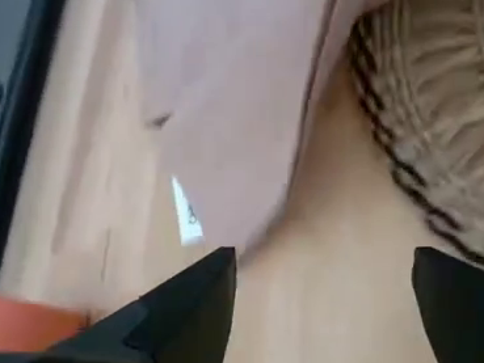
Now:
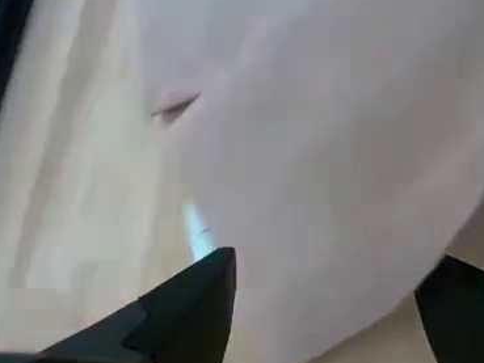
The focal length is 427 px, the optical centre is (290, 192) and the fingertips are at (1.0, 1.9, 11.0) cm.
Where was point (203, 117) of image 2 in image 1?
[178, 124]
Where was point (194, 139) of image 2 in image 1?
[173, 139]
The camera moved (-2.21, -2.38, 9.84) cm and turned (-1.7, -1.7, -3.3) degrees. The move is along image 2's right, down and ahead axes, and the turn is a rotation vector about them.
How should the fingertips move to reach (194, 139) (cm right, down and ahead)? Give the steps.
In image 1: (173, 139)
Lens distortion: small, but the shift is too small to rely on once the turn is undone
Depth by eye ≈ 17.6 cm
Right of the camera = (x - centre x) · depth / focal length = (194 - 290) · 17.6 / 427 = -4.0 cm
Down from the camera = (y - centre y) · depth / focal length = (139 - 192) · 17.6 / 427 = -2.2 cm
Offset = (right, down, depth) - fingertips = (-4.0, -2.2, 17.6) - (1.0, 1.9, 11.0) = (-5.0, -4.1, 6.6) cm
Would the fingertips close on that exact spot? no
